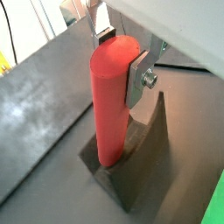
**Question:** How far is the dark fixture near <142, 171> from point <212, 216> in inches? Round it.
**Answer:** Close to 4 in.

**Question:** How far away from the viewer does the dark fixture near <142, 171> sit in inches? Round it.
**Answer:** Close to 8 in.

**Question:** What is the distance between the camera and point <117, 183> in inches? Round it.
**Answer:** Looks like 6 in.

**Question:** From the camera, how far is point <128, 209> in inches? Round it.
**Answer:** The camera is 8 in from point <128, 209>.

